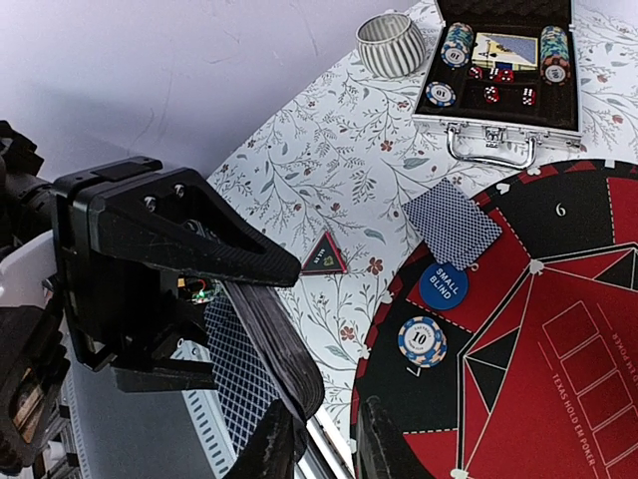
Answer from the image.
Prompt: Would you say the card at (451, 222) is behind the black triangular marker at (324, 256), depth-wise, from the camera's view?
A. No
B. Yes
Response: A

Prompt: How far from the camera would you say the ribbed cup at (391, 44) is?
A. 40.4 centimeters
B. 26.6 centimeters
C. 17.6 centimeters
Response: A

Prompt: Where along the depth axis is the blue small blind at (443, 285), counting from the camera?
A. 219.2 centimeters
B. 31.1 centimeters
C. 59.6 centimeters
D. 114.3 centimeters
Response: B

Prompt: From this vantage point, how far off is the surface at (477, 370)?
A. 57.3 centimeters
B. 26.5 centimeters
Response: B

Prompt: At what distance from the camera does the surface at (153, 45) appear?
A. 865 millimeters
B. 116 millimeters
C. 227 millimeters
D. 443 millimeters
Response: D

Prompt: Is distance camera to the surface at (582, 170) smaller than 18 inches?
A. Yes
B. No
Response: A

